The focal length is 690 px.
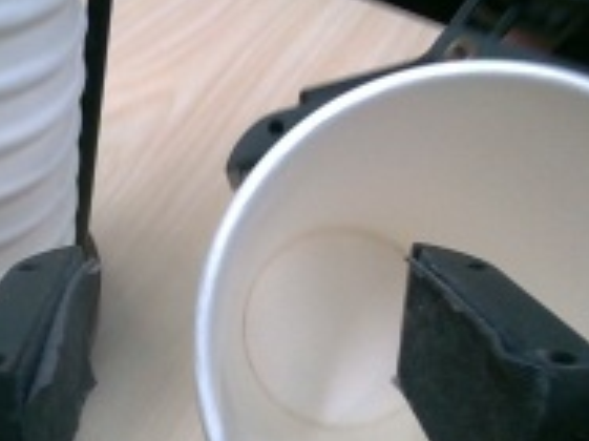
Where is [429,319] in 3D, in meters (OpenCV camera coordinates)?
(0.018, 0.014, 0.097)

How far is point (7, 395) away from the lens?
0.07 metres

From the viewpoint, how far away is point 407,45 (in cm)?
41.4

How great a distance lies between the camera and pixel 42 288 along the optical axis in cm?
8.8

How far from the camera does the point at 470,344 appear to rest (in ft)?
0.28

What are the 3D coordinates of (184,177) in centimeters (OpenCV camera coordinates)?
(-4.6, -1.8, 28.1)

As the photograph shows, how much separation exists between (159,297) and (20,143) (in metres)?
0.10

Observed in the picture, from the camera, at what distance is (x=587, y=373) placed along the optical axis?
0.241 feet

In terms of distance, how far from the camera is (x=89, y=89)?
0.18 m

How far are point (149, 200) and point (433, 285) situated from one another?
0.19 m

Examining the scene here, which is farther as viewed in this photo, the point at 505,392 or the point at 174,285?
the point at 174,285

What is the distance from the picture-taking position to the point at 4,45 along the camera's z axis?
0.13 meters

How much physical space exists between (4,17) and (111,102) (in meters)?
0.19

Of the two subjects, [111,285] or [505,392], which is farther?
[111,285]

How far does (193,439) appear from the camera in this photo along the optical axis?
0.646ft

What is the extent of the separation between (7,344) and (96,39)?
12.4 centimetres

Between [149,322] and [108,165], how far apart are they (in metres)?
0.08

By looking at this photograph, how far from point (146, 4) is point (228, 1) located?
0.05 meters

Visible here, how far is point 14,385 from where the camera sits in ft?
0.22

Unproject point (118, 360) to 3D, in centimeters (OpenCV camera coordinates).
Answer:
(-5.6, 4.4, 20.9)
